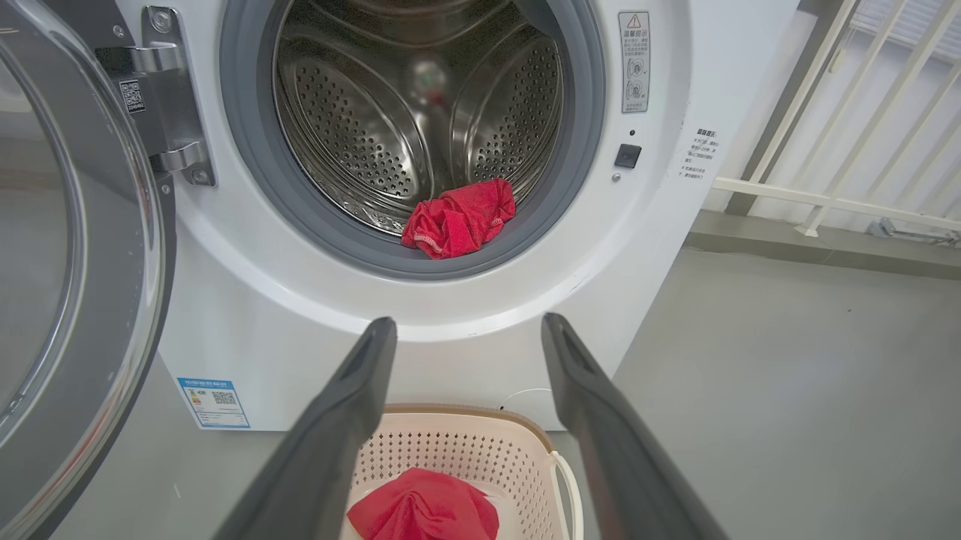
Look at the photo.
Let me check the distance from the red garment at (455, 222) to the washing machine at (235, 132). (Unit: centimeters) 21.8 centimeters
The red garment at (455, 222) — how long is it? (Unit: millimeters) 137 millimeters
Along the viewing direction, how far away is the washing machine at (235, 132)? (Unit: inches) 12.0 inches
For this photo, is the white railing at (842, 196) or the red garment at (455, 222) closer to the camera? The red garment
